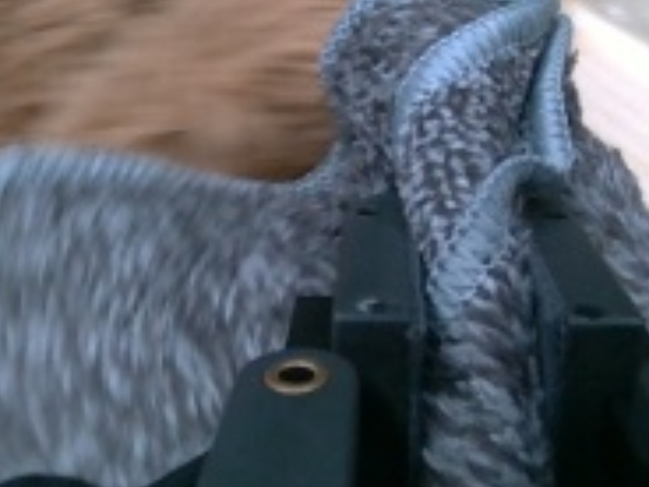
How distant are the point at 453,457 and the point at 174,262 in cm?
5.7

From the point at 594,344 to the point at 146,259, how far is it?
0.070 meters

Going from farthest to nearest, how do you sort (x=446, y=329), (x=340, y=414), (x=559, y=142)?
(x=559, y=142)
(x=446, y=329)
(x=340, y=414)

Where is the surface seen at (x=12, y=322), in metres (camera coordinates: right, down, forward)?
(-0.043, 0.011, 0.111)

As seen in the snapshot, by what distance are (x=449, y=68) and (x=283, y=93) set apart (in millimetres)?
49

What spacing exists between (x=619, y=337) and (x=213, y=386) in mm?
51

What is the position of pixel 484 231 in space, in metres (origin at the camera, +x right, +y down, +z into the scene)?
(0.019, -0.002, 0.091)

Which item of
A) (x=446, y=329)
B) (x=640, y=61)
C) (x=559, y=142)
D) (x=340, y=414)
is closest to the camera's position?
(x=340, y=414)

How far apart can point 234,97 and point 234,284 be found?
5.0 cm

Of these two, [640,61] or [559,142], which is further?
[640,61]

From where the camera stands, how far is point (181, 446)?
0.316 feet

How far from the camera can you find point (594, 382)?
0.241 feet

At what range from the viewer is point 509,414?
0.261 ft

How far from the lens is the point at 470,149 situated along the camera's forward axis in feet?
0.321

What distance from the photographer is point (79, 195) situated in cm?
12.3

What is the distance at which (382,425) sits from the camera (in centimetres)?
7.6

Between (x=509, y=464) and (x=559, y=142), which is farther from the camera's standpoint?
(x=559, y=142)

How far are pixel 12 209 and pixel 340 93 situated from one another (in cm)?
5.7

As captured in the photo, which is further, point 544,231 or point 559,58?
point 559,58

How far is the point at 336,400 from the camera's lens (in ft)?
0.217

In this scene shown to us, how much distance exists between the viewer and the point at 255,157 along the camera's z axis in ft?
0.487

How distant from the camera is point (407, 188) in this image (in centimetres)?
9.7

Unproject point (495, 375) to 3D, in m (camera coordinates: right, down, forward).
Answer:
(0.018, 0.014, 0.082)
